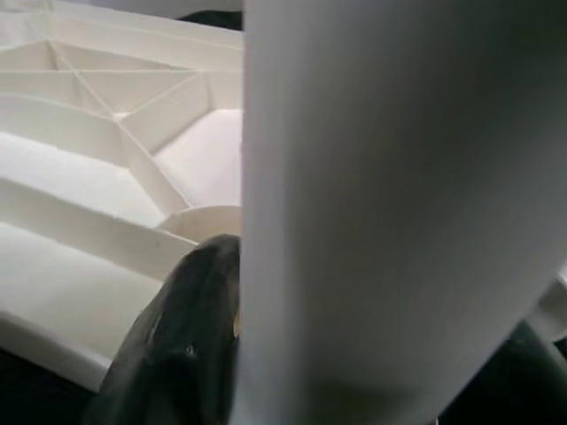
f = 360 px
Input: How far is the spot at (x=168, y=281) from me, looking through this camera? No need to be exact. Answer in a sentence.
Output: The spot at (x=168, y=281) is at a depth of 0.07 meters.
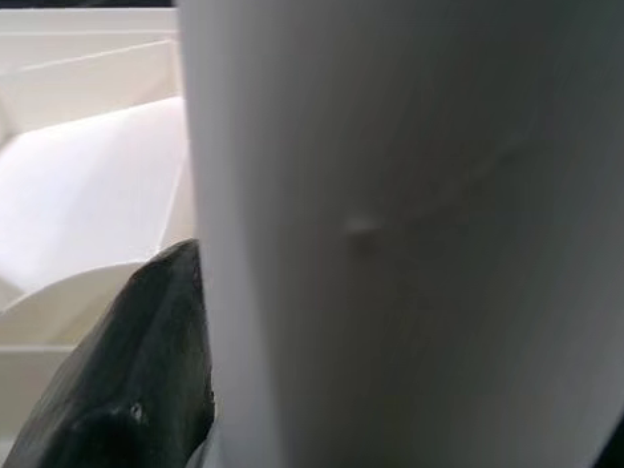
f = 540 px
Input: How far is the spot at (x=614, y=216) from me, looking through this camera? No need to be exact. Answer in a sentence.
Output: The spot at (x=614, y=216) is at a depth of 0.06 meters.
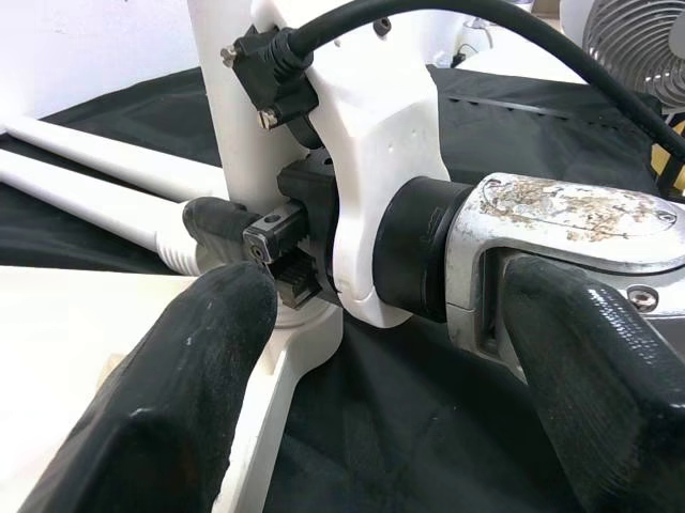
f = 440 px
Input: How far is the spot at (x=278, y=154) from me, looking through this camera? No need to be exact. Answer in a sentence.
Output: The spot at (x=278, y=154) is at a depth of 0.15 meters.
